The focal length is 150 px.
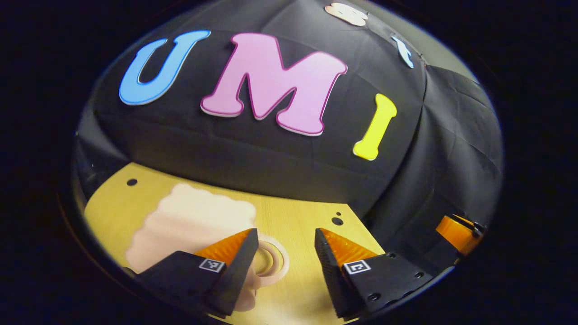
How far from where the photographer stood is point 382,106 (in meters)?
0.44

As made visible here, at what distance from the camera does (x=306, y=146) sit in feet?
1.51

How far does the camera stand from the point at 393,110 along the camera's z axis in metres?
0.46

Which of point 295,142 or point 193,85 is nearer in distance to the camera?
point 193,85

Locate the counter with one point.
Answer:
(315, 279)

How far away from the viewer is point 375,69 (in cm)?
35.3

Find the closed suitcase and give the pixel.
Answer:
[192, 227]

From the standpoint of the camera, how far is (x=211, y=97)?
0.30 metres

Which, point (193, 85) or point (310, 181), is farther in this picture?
point (310, 181)

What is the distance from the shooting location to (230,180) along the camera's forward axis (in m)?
0.50

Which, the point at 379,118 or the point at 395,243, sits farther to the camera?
the point at 395,243

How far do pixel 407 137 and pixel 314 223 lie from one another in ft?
2.19

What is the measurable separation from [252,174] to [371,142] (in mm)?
473

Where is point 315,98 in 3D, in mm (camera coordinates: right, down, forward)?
(65, -214, 370)

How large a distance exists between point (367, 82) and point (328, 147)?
1.009 feet

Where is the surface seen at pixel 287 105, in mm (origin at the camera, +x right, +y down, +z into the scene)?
(-12, -183, 367)

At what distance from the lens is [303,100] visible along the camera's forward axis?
0.37 meters

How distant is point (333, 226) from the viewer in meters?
0.57

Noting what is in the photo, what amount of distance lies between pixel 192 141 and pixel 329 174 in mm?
501
